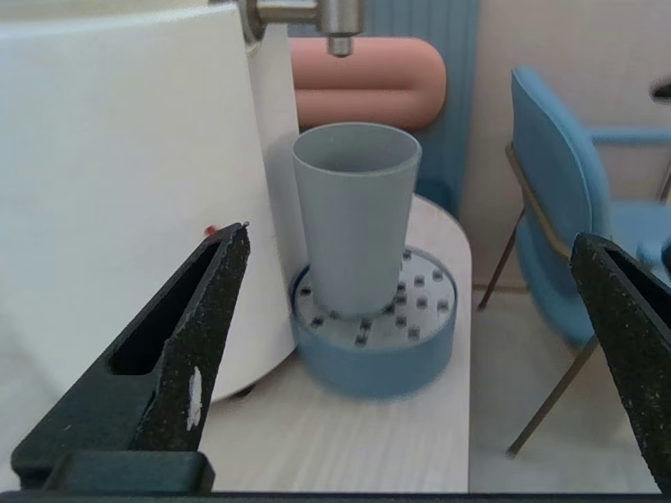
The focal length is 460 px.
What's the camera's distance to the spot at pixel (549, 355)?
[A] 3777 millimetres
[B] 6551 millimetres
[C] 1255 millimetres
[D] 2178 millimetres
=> C
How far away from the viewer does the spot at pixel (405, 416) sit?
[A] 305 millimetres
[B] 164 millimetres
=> A
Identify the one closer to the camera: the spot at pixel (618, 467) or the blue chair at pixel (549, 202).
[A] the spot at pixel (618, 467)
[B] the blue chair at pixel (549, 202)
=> B
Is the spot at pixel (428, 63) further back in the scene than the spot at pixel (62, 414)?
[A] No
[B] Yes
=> B
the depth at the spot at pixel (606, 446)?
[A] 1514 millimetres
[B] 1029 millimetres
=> B
